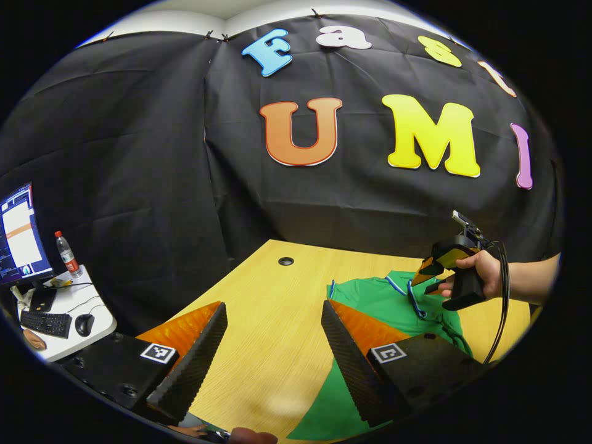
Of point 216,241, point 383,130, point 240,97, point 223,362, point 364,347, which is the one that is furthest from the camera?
point 216,241

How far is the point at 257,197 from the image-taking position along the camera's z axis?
80.5 cm

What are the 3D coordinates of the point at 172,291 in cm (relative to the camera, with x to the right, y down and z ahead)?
(-55.4, 36.2, 71.4)

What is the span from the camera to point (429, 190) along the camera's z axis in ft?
1.824

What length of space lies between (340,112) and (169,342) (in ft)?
2.532

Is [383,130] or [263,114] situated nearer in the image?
[383,130]

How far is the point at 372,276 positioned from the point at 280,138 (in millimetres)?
652

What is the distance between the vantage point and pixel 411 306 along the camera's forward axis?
41.2 centimetres

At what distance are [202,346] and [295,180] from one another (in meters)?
0.706

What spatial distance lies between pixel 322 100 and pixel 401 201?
499mm

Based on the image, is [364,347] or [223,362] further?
[223,362]

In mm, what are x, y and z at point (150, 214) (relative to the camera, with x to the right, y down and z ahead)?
(-545, -36, 599)

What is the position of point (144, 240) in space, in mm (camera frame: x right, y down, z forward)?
(-577, 80, 592)

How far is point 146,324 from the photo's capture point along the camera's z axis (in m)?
0.600

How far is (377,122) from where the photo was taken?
1.819 ft

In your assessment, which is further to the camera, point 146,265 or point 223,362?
point 146,265

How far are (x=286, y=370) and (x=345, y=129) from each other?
784mm

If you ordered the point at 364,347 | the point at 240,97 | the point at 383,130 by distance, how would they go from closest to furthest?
the point at 364,347 → the point at 383,130 → the point at 240,97

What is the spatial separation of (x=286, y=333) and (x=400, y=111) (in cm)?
80.6

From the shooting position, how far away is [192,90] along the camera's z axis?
1.936 ft

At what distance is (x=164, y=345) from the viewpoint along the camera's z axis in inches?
2.64

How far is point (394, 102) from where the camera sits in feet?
1.620

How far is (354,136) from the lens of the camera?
605mm
